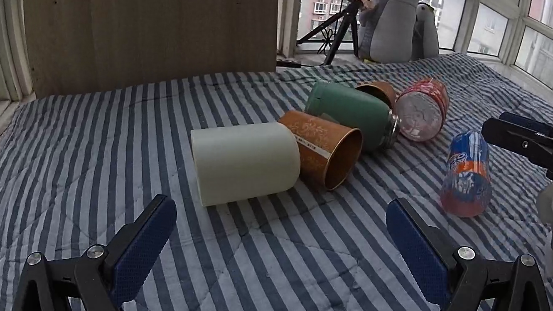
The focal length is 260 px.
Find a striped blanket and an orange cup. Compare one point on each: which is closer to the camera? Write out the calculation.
Striped blanket: pixel (297, 281), depth ≈ 18.3 cm
Orange cup: pixel (330, 148), depth ≈ 24.5 cm
Compare the depths: 18.3 < 24.5
Closer to the camera: striped blanket
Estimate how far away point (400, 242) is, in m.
0.090
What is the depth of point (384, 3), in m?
0.618
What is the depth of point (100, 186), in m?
0.234
